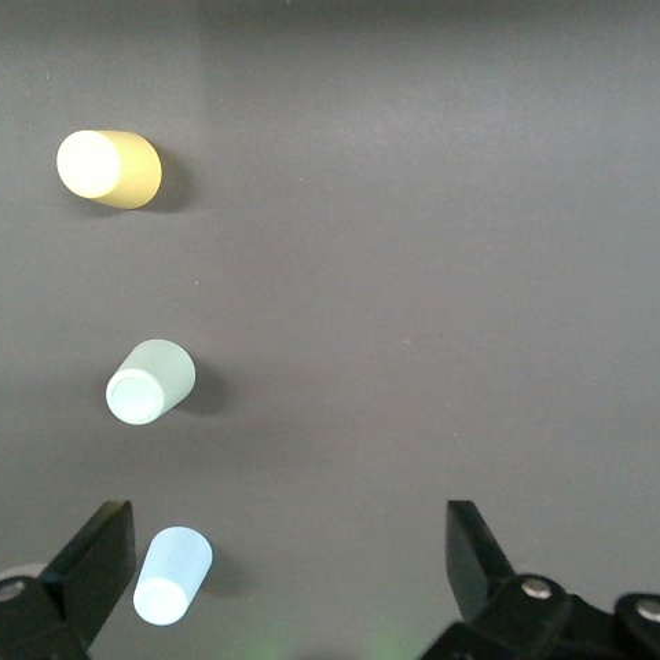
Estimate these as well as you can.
In the real world, the longest dimension of the blue cup at (172, 576) is about 107 mm.
The breadth of the blue cup at (172, 576) is about 67 mm.
The distance between the lens and the blue cup at (172, 576) is 550 mm.
